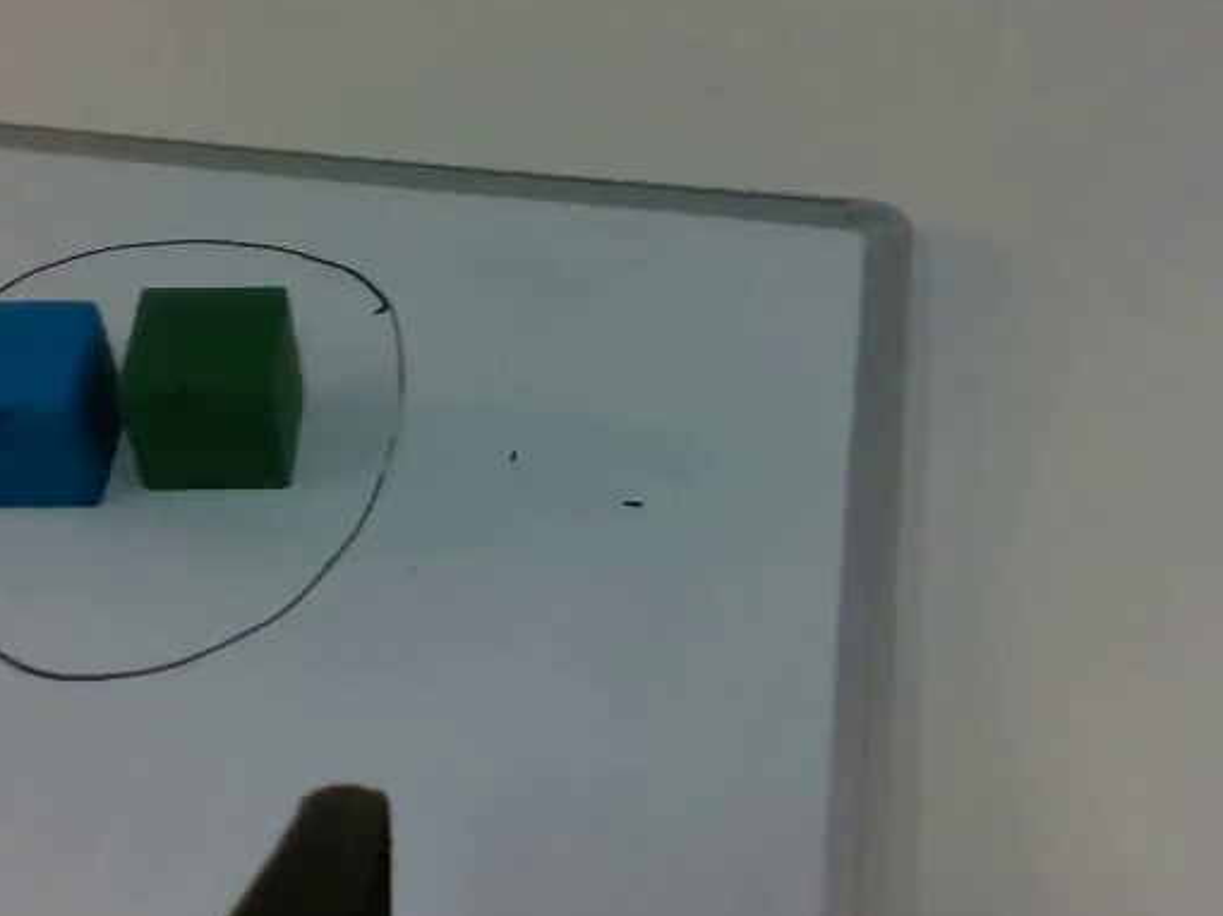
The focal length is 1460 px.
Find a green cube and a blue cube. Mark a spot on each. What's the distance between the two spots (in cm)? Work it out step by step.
Green cube: pixel (212, 365), depth ~ 46.6 cm
Blue cube: pixel (15, 404), depth ~ 46.2 cm
Difference across the image ~ 6.2 cm
Depth difference = 46.6 - 46.2 = 0.4 cm
Total distance = sqrt(difference across the image**2 + depth difference**2) = sqrt(6.2**2 + 0.4**2) = 6.2 cm
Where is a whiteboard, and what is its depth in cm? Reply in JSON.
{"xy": [595, 636], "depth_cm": 45.3}
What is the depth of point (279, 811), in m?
0.418
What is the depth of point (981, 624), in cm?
45.3
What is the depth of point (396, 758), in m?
0.428
